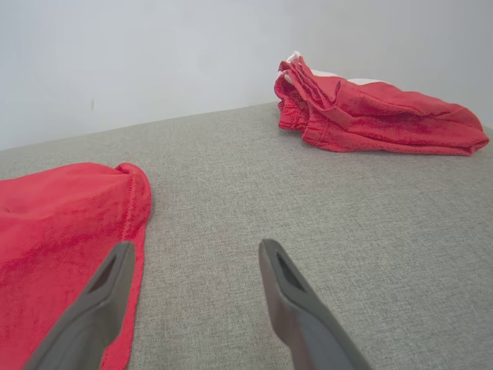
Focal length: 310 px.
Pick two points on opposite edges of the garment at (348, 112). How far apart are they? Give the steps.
True size ≈ 19.8 cm
Edge pixels: (275, 89), (472, 153)
Apparent size = sqrt((472 - 275)^2 + (153 - 89)^2) = 207 px
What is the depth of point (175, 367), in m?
0.156
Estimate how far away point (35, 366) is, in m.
0.063
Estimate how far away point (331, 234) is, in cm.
20.8
